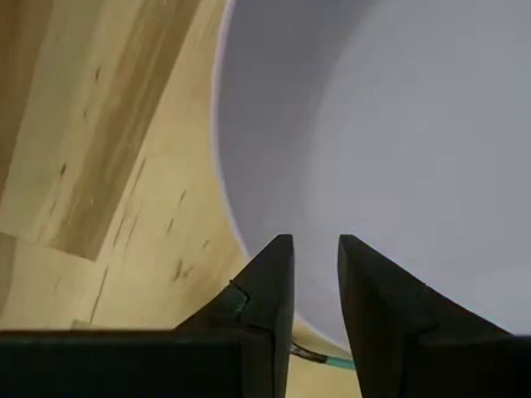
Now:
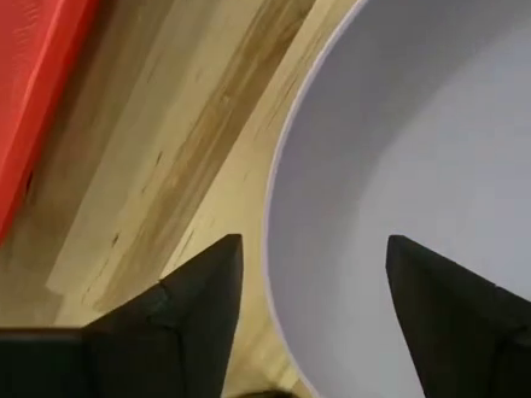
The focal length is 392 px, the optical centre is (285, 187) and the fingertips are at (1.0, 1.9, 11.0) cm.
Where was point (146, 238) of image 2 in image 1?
[96, 166]
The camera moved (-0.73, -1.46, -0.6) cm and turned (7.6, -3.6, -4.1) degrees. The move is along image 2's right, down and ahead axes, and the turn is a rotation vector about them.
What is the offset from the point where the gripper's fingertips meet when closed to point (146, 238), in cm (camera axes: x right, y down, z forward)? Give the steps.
Match in image 1: (96, 166)
Lens distortion: small
With the camera's turn undone = (96, 166) rotated by (-7.6, 3.6, 4.1) degrees = (126, 206)
Shift in y = 206 - 238 = -32 px
Pixels from centre = 206 - 187 = 19 px
Depth = (focal length · move down - pixels from centre · move ahead) / shift = (392 · (-1.46) - 19 · (-0.6)) / (-32) = (-572.32 - (-11.4)) / (-32) = -560.92 / (-32) = 17.5 cm
Right of the camera = (x - centre x) · depth / focal length = (146 - 285) · 17.5 / 392 = -6.2 cm
Down from the camera = (y - centre y) · depth / focal length = (238 - 187) · 17.5 / 392 = 2.3 cm
From the fingertips = (right, down, depth) - fingertips = (-6.2, 2.3, 17.5) - (1.0, 1.9, 11.0) = (-7.2, 0.4, 6.5) cm
If I closed now, would that point be between the fingertips? no
